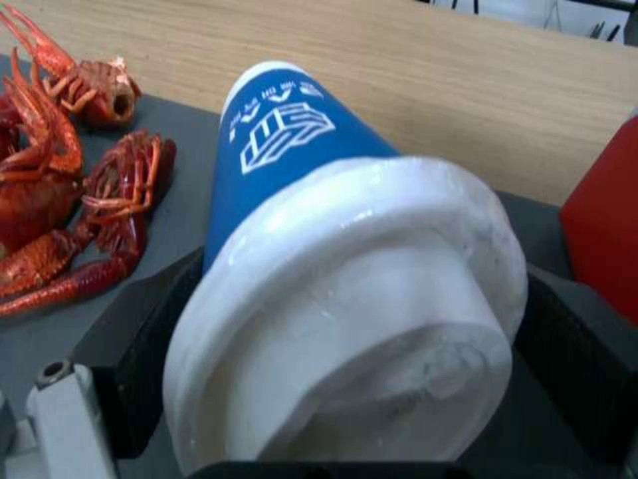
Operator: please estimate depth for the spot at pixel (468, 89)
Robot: Roughly 27 cm from the viewpoint.
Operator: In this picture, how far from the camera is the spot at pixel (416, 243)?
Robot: Estimated at 7 cm.
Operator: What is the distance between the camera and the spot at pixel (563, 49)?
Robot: Around 34 cm.
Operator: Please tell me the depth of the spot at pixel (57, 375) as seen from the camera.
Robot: 7 cm or so.
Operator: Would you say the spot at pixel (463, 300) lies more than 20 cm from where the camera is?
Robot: no
